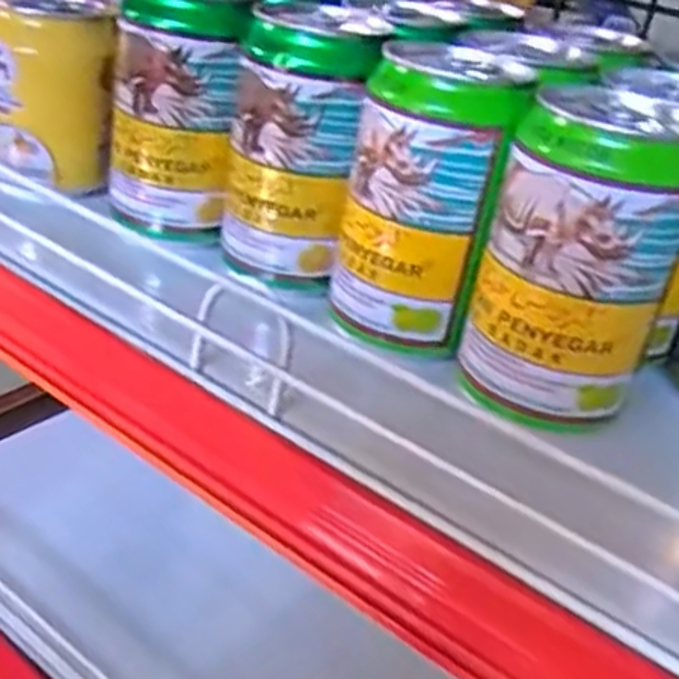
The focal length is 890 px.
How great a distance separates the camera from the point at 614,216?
0.925 ft

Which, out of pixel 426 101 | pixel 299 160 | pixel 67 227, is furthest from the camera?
pixel 67 227

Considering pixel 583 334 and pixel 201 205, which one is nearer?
pixel 583 334

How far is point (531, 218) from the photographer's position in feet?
0.965

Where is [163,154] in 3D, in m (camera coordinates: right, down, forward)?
(-0.079, -0.083, 0.396)

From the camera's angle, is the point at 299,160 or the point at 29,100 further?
the point at 29,100

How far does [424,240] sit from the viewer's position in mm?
333

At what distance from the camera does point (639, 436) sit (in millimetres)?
380

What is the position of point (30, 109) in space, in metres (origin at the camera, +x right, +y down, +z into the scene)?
(-0.151, -0.113, 0.432)

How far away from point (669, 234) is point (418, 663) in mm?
360

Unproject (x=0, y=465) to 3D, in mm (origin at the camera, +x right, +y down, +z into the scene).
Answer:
(-246, 91, 640)

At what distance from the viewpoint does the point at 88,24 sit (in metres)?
0.424

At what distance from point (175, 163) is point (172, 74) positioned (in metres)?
0.040

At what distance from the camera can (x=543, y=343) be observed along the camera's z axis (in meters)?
0.308

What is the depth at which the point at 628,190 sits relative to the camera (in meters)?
0.278

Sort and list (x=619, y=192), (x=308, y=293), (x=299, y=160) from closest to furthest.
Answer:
(x=619, y=192) → (x=299, y=160) → (x=308, y=293)

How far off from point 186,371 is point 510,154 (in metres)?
0.142

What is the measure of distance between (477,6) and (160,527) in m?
0.392

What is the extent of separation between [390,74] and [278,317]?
0.332 ft

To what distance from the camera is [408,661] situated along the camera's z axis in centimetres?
56.0

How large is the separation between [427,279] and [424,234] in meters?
0.020

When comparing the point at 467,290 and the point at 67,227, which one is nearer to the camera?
the point at 467,290

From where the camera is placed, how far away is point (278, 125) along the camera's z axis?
35.7cm
